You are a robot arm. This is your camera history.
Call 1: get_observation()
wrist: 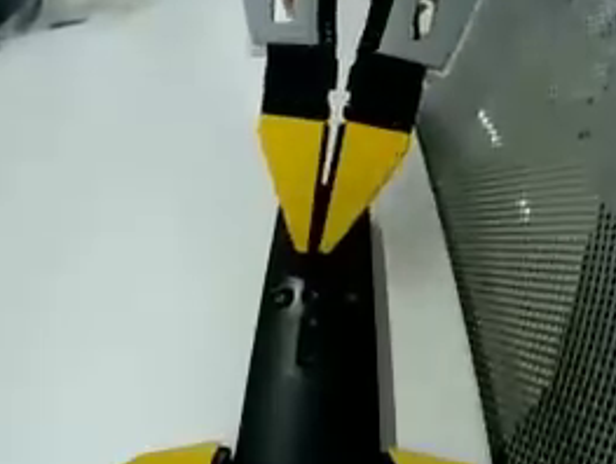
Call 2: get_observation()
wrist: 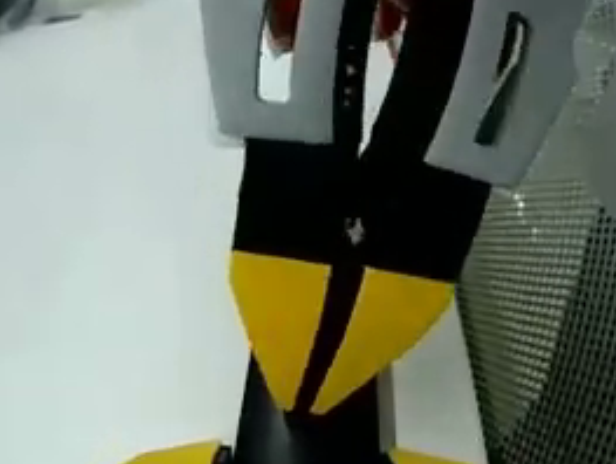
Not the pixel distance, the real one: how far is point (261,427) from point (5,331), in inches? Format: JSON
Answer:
{"value_in": 4.4}
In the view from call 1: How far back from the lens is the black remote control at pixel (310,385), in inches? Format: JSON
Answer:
{"value_in": 5.6}
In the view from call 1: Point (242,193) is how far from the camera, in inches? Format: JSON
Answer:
{"value_in": 9.4}
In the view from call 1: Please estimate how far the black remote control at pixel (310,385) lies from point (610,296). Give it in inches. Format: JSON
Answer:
{"value_in": 3.9}
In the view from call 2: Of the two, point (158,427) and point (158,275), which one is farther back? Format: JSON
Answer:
{"value": "point (158,275)"}
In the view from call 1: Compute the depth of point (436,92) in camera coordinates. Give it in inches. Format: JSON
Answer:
{"value_in": 11.1}
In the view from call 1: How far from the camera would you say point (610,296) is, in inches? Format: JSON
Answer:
{"value_in": 5.4}
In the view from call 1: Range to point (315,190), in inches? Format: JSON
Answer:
{"value_in": 6.9}
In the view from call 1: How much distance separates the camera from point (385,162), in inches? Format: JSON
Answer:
{"value_in": 6.6}
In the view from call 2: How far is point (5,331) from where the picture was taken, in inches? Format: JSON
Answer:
{"value_in": 6.5}
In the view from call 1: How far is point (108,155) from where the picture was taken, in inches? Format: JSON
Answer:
{"value_in": 10.5}
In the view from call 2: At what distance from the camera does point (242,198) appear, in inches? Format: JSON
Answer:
{"value_in": 4.4}
